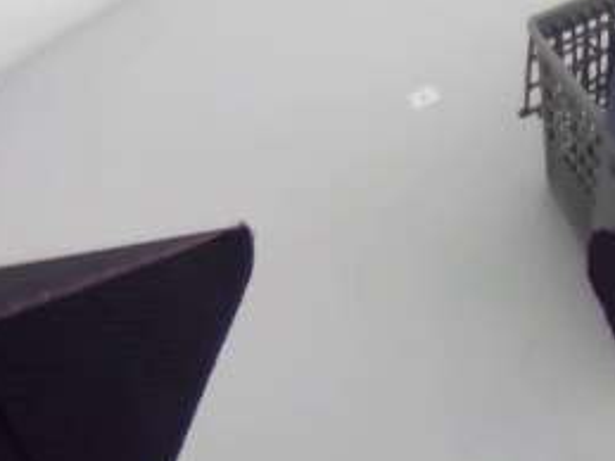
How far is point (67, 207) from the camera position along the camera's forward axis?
43.4 centimetres

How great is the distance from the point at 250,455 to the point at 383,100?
24.5 centimetres

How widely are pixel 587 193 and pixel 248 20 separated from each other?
36.7cm

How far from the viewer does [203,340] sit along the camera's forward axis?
93mm

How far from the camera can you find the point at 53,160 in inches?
18.95

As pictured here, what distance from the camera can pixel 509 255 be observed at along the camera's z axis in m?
0.27

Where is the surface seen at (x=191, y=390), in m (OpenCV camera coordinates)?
(-0.021, 0.028, 0.090)

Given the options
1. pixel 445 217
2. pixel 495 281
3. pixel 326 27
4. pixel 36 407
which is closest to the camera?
pixel 36 407

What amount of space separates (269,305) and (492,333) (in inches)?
5.03

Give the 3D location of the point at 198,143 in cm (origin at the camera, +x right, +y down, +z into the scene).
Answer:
(-8.6, -6.4, 41.2)

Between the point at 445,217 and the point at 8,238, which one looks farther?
the point at 8,238

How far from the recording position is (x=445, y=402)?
251 millimetres

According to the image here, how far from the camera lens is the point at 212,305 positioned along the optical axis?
9.6 cm

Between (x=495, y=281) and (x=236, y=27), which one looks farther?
(x=236, y=27)

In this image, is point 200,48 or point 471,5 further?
point 200,48

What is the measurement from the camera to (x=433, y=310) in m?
0.28

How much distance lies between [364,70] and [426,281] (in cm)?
18.0

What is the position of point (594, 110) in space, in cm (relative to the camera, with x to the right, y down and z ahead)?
(10.4, -4.1, 17.3)

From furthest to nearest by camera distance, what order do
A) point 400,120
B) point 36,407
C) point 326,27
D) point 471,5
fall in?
point 326,27 > point 471,5 > point 400,120 > point 36,407

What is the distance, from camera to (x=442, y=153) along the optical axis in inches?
12.74

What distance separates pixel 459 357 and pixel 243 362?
0.395 feet

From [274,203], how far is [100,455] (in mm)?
291

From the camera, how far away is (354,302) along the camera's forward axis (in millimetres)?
297
